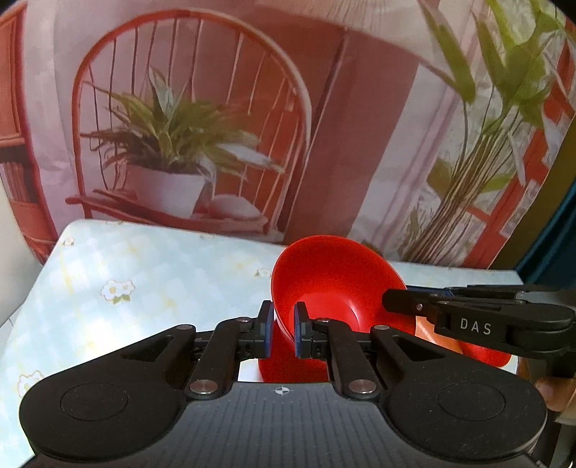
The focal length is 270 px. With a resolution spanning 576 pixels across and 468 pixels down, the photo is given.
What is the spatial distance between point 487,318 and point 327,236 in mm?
140

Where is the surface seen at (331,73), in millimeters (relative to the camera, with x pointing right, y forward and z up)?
(65, 302, 224)

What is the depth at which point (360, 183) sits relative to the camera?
0.42m

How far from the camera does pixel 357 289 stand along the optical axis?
22.9cm

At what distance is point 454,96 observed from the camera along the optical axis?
0.30 m

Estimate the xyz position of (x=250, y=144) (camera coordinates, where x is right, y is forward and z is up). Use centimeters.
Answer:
(-4.7, 37.9, 14.5)

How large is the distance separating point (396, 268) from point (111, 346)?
449 mm

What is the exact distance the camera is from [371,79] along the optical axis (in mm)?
301

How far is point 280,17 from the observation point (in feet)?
0.82

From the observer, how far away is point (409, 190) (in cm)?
42.2

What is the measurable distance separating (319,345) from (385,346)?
30 mm

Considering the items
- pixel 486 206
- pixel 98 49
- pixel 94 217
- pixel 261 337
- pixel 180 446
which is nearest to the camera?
pixel 180 446

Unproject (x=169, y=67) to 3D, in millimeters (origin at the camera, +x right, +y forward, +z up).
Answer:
(-157, 291, 244)

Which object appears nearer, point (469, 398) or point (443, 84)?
point (469, 398)

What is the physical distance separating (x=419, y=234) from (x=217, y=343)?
1.634ft

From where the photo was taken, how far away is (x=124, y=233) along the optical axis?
0.37 meters

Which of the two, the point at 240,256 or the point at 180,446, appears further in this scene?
the point at 240,256

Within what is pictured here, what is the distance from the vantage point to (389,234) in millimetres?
490

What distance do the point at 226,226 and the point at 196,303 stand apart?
198mm

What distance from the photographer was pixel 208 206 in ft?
1.47

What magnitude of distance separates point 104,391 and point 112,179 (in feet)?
1.56

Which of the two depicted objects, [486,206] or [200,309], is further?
[486,206]

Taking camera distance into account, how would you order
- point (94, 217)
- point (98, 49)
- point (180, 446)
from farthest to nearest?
point (94, 217), point (98, 49), point (180, 446)
